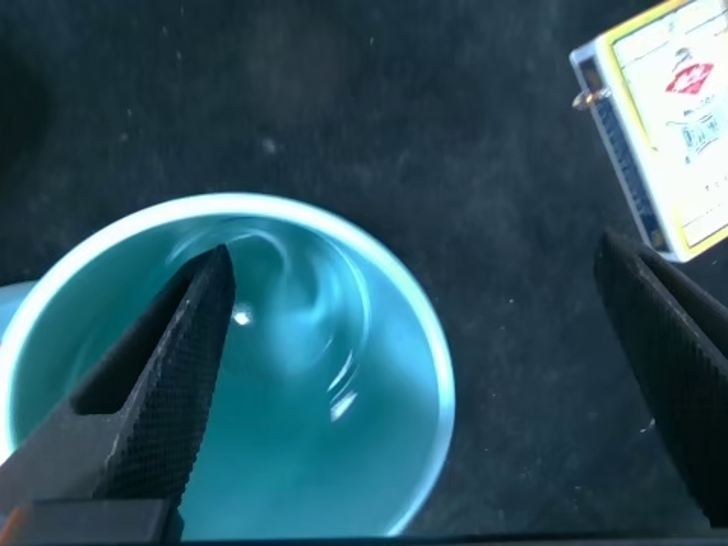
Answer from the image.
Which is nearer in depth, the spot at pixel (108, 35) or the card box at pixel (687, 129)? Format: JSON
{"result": "spot at pixel (108, 35)"}
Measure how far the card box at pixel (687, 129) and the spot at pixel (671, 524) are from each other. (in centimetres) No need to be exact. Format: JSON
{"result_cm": 18}
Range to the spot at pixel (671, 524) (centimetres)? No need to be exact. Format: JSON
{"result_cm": 23}
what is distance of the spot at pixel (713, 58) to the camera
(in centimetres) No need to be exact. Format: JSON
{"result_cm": 19}
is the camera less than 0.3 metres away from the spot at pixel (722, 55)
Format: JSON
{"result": true}
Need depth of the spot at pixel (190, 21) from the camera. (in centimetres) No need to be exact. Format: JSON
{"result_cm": 17}
